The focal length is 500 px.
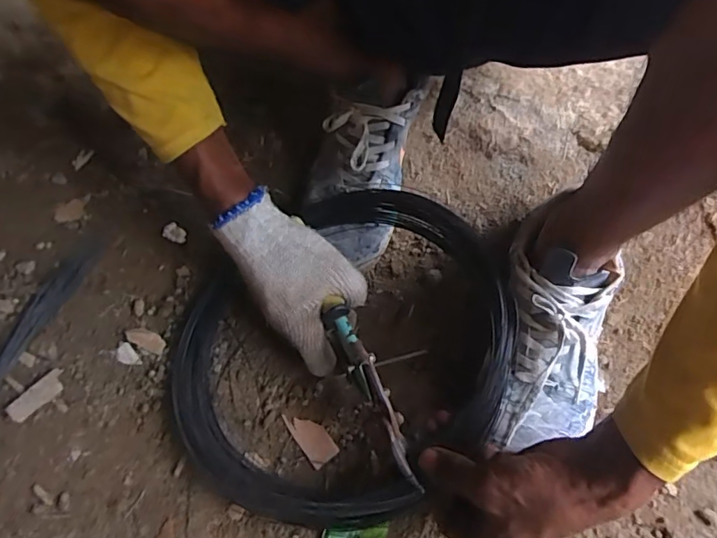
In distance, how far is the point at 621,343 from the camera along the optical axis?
51.2cm

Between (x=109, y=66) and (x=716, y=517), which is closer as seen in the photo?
(x=109, y=66)

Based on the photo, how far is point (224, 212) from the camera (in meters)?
0.385

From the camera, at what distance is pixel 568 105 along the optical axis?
57.7 cm

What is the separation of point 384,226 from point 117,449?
333 millimetres

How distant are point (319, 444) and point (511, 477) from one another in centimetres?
18.6

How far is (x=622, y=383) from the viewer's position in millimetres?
487

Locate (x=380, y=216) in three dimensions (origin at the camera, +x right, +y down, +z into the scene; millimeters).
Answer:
(24, -54, 522)

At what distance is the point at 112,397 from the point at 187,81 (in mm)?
304

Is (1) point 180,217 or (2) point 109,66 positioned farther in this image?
(1) point 180,217

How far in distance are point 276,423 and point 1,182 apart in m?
0.432

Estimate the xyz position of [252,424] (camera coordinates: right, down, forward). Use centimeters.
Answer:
(-9.8, 14.5, 47.0)

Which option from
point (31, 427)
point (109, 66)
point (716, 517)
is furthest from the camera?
point (31, 427)

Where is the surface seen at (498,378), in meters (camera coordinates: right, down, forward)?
(0.119, 0.092, 0.422)

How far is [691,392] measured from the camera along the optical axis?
28.2 centimetres

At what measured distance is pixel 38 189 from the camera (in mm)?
592

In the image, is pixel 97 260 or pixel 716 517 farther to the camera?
pixel 97 260

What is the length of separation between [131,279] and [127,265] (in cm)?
1.8

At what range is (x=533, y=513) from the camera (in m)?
0.324

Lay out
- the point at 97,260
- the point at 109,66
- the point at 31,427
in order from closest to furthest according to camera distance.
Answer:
the point at 109,66 < the point at 31,427 < the point at 97,260

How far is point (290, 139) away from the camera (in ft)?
2.009

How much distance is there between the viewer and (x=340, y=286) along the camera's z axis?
41.6 centimetres

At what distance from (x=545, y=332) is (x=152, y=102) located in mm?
361
